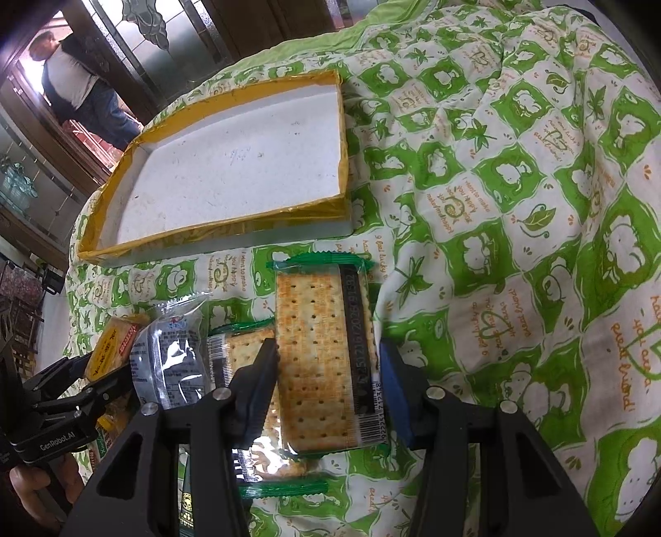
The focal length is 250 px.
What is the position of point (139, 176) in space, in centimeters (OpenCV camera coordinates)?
(-25.9, -13.8, 25.6)

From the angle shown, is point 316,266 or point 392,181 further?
point 392,181

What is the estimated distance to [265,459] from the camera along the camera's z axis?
0.342 ft

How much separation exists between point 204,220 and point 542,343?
0.253m

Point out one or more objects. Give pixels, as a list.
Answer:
- background doorway [127,60]
- clear packet [173,364]

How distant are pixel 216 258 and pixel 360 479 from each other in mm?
173

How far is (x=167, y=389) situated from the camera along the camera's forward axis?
0.388ft

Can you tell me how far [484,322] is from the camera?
4.43 inches

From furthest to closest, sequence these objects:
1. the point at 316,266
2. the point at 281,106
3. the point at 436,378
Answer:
1. the point at 281,106
2. the point at 316,266
3. the point at 436,378

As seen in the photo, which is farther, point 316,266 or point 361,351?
point 316,266

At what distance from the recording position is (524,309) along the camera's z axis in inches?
4.13

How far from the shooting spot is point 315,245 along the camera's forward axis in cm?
16.2

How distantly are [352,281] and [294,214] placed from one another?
0.048 metres

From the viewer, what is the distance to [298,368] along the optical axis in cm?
10.7

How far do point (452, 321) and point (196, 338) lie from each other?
0.462ft

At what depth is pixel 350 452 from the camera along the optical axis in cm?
10.8

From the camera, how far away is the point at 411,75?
18.0cm

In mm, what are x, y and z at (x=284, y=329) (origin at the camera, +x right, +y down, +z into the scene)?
(-21, 24, 116)
